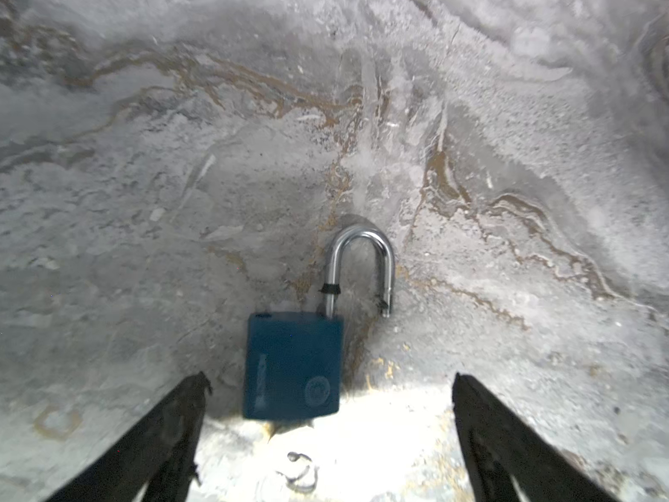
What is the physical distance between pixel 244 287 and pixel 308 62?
0.311 feet

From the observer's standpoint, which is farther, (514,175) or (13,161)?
(514,175)

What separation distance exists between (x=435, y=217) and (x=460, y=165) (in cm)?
2.7

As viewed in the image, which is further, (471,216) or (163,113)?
(471,216)

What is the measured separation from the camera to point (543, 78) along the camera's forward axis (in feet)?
0.477

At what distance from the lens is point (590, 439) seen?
15.3 centimetres

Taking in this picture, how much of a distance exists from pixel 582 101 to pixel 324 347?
179mm

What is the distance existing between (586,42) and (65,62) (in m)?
0.247

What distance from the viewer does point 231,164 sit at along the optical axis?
0.116m

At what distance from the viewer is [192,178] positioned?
0.113 m

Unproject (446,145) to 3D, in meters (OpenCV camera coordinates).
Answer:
(0.053, -0.048, 0.135)

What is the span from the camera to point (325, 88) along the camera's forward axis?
0.403 ft

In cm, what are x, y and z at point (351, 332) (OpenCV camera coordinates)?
(0.7, 3.3, 12.7)

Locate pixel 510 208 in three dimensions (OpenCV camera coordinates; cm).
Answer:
(8.7, -2.0, 14.2)

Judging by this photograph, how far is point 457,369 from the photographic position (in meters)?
0.138

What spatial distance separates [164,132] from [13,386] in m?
0.101

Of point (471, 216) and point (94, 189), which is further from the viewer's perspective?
point (471, 216)

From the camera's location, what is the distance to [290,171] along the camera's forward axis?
0.396 ft

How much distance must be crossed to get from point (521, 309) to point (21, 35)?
237mm

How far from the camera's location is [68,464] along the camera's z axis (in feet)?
0.350

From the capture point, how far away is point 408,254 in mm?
132
